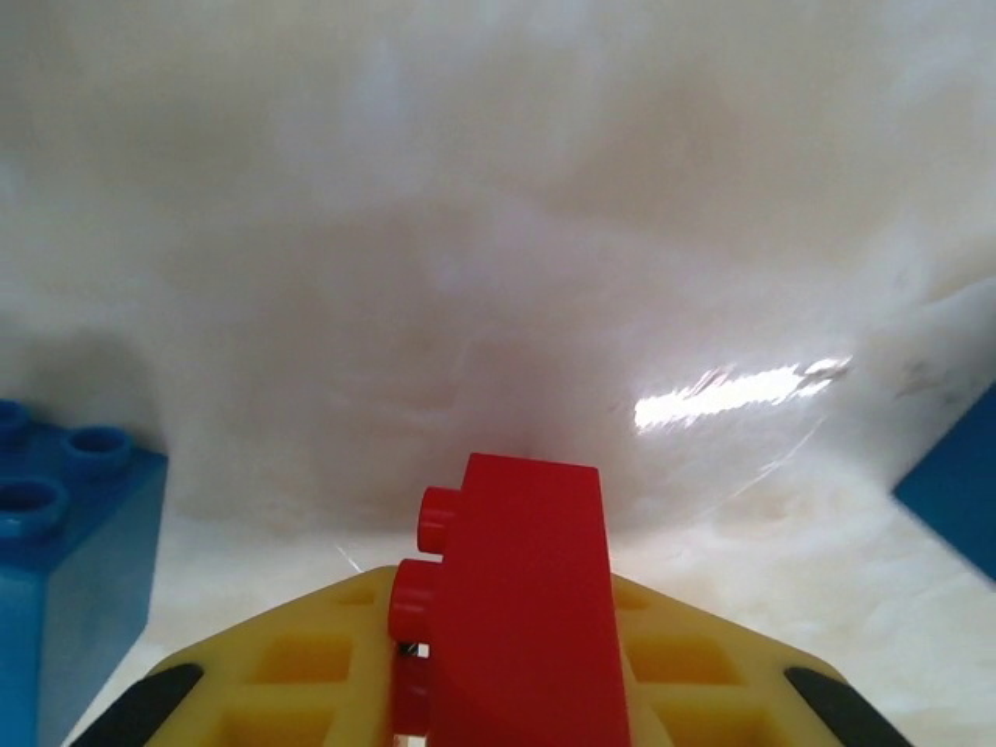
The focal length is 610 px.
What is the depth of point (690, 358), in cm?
9.6
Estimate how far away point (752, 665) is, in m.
0.063
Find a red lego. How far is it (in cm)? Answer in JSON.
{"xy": [514, 615], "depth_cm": 6.3}
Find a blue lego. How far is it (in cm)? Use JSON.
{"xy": [81, 490], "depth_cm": 8.7}
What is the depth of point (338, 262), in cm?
9.1
